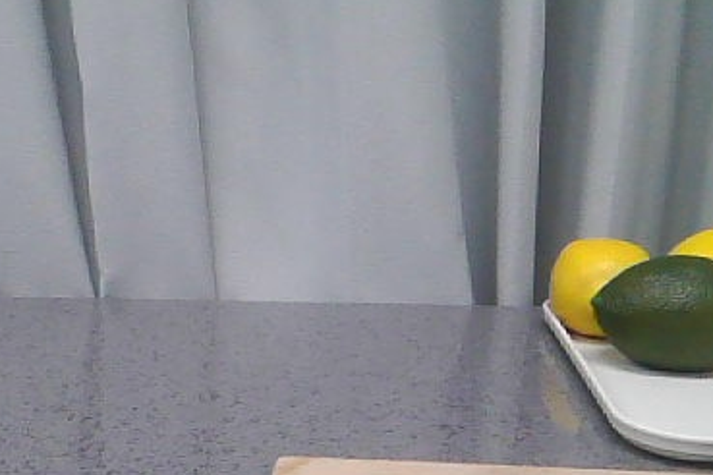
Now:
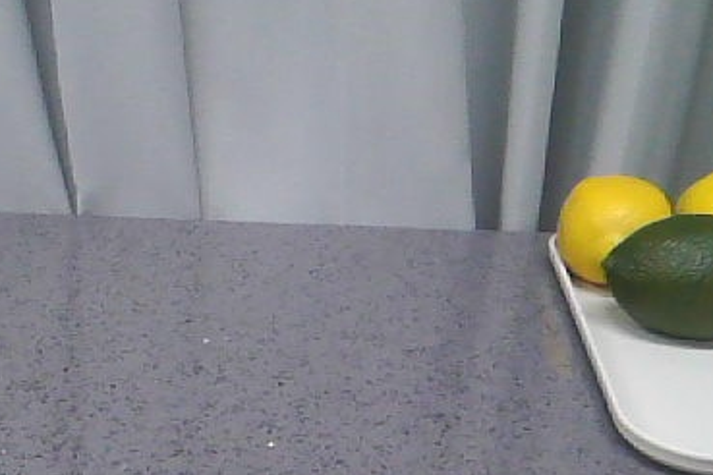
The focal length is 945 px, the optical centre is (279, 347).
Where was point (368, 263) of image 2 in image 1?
[373, 327]
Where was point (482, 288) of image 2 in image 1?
[481, 342]
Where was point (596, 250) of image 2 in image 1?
[586, 295]
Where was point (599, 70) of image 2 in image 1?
[579, 158]
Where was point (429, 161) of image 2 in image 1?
[427, 240]
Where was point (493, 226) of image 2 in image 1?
[491, 302]
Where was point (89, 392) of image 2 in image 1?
[113, 414]
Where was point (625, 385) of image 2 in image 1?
[620, 402]
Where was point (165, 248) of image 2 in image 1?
[182, 319]
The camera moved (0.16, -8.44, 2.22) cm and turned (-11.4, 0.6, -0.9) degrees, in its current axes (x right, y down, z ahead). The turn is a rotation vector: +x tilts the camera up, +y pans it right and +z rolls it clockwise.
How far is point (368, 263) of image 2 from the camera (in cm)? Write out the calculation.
Same point in image 1: (373, 327)
Lens distortion: small
With the camera's turn undone = (373, 327) rotated by (11.4, -0.6, 0.9) degrees = (367, 137)
Disparity in y = 137 - 263 = -126 px
Pixels from centre = 137 - 347 = -210 px
Depth = (focal length * move down - pixels from centre * move ahead) / disparity = (945 * (-8.44) - (-210) * 2.22) / (-126) = (-7975.8 - (-466.2)) / (-126) = -7509.6 / (-126) = 59.6 cm
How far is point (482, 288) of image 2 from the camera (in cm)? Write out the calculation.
Same point in image 1: (481, 342)
Lens distortion: small
With the camera's turn undone = (481, 342) rotated by (11.4, -0.6, 0.9) degrees = (476, 155)
Disparity in y = 155 - 288 = -133 px
Pixels from centre = 155 - 347 = -192 px
Depth = (focal length * move down - pixels from centre * move ahead) / disparity = (945 * (-8.44) - (-192) * 2.22) / (-133) = (-7975.8 - (-426.24)) / (-133) = -7549.56 / (-133) = 56.8 cm
